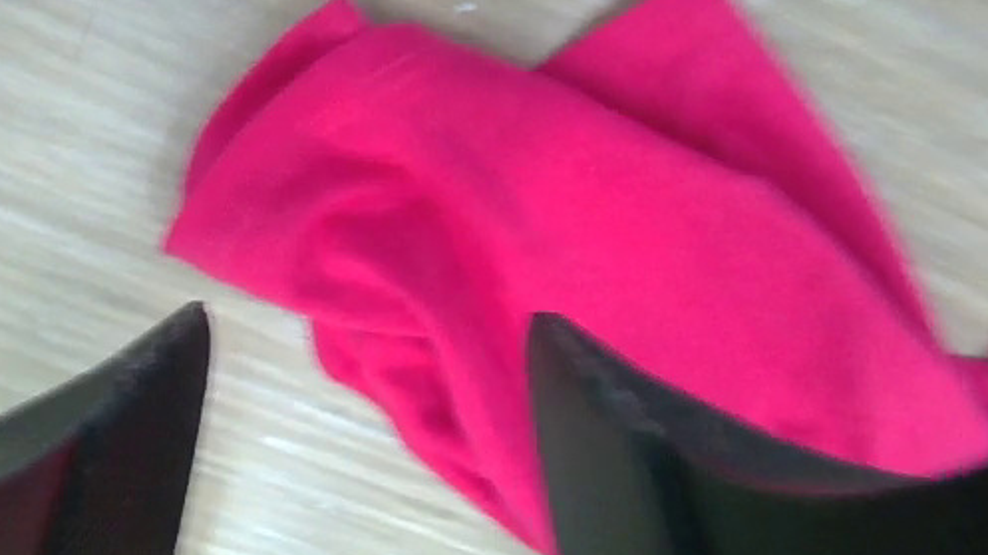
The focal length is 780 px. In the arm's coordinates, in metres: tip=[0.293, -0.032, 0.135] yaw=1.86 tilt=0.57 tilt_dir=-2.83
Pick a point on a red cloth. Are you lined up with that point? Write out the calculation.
Red cloth: at (410, 189)
Spot straight below the gripper: (381, 192)
Error right in the picture ≈ 0.009 m
Error up in the picture ≈ 0.001 m
Picture right, in the arm's axes = (cos(yaw), sin(yaw)) = (cos(1.86), sin(1.86)) = (-0.285, 0.958)
Picture up, in the arm's axes = (-sin(yaw), cos(yaw)) = (-0.958, -0.285)
Move = error right × picture right + error up × picture up = 0.009 × (-0.285, 0.958) + 0.001 × (-0.958, -0.285) = (-0.004, 0.008) m
Goal = tip + move = (0.293, -0.032) + (-0.004, 0.008) = (0.289, -0.024) m
Distance to move = √((-0.004)² + 0.008²) = 0.009 m
Lined up (within 0.02 m)? 0.009 < 0.02, so yes
